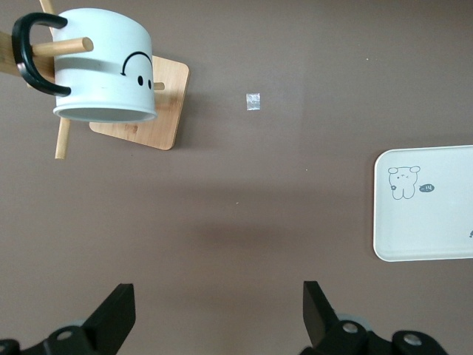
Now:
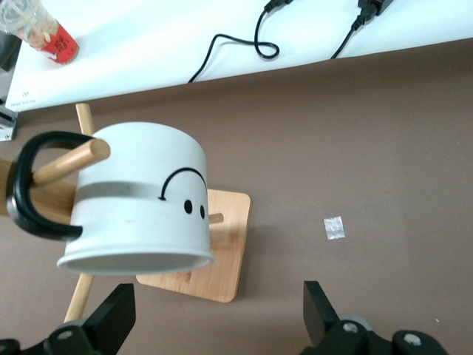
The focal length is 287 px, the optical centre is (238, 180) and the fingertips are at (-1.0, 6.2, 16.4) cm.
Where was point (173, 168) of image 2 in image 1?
[129, 52]
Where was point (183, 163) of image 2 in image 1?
[136, 48]
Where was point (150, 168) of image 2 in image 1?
[113, 51]
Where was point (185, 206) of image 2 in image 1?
[138, 80]
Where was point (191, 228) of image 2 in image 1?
[142, 95]
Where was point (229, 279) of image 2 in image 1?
[168, 133]
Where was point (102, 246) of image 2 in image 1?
[86, 101]
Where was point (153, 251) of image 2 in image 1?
[119, 108]
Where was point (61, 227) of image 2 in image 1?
[57, 87]
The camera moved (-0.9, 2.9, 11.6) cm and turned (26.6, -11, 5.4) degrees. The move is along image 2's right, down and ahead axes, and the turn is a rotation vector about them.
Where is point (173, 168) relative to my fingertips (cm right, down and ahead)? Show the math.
Match in image 1: (129, 52)
Lens distortion: small
Corrected for the turn = (129, 52) rotated by (-26.6, 11, -5.4) degrees = (191, 202)
Parallax in y = 202 - 168 = 34 px
Pixels from centre = 202 - 180 = 22 px
Depth = (focal length · move down - pixels from centre · move ahead) / parallax = (287 · 2.9 - 22 · 11.6) / 34 = (832.3 - 255.2) / 34 = 577.1 / 34 = 17.0 cm
Right of the camera = (x - centre x) · depth / focal length = (173 - 238) · 17.0 / 287 = -3.9 cm
Down from the camera = (y - centre y) · depth / focal length = (168 - 180) · 17.0 / 287 = -0.7 cm
From the fingertips = (right, down, depth) - fingertips = (-3.9, -0.7, 17.0) - (-1.0, 6.2, 16.4) = (-2.9, -6.9, 0.6) cm
Between the fingers? no
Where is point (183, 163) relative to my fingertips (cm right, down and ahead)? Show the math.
Match in image 1: (136, 48)
Lens distortion: small
Corrected for the turn = (136, 48) rotated by (-26.6, 11, -5.4) degrees = (197, 198)
Parallax in y = 198 - 163 = 35 px
Pixels from centre = 198 - 180 = 18 px
Depth = (focal length · move down - pixels from centre · move ahead) / parallax = (287 · 2.9 - 18 · 11.6) / 35 = (832.3 - 208.8) / 35 = 623.5 / 35 = 17.8 cm
Right of the camera = (x - centre x) · depth / focal length = (183 - 238) · 17.8 / 287 = -3.4 cm
Down from the camera = (y - centre y) · depth / focal length = (163 - 180) · 17.8 / 287 = -1.1 cm
From the fingertips = (right, down, depth) - fingertips = (-3.4, -1.1, 17.8) - (-1.0, 6.2, 16.4) = (-2.4, -7.3, 1.4) cm
Between the fingers? no
